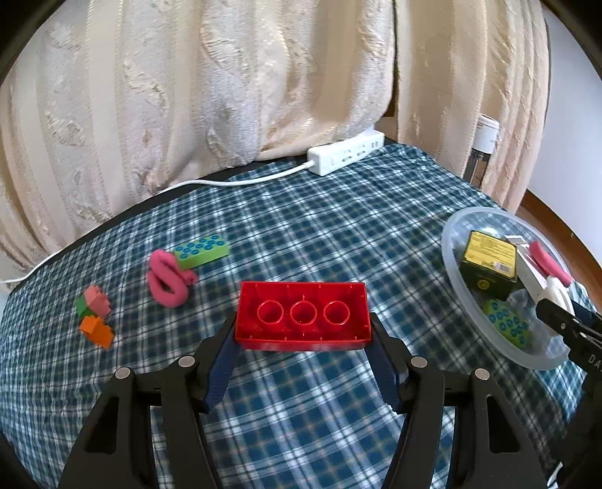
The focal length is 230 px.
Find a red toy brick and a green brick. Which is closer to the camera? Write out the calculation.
Red toy brick: at (283, 316), depth ≈ 10.7 cm
Green brick: at (193, 253), depth ≈ 23.0 cm
Comparison: 10.7 < 23.0
Closer: red toy brick
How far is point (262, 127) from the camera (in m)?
0.335
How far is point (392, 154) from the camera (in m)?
0.421
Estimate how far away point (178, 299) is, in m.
0.207
